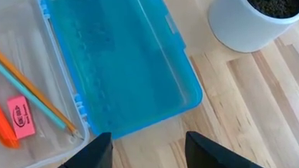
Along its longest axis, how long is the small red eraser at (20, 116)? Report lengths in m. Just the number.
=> 0.048
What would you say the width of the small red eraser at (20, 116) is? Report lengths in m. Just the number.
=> 0.020
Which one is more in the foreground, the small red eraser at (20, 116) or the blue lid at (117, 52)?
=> small red eraser
